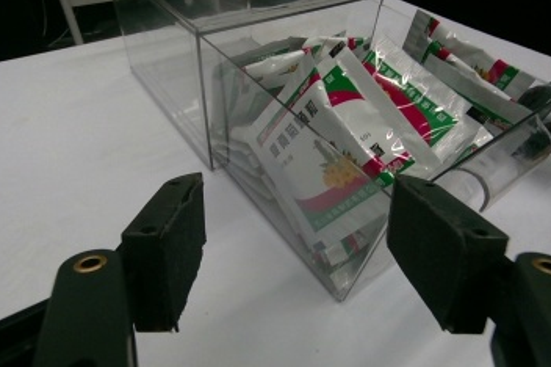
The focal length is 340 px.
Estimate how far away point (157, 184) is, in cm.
25.6
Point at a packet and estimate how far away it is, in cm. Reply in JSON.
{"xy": [431, 104], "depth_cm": 17.5}
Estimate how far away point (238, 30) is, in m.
0.202
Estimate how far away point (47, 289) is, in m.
0.197
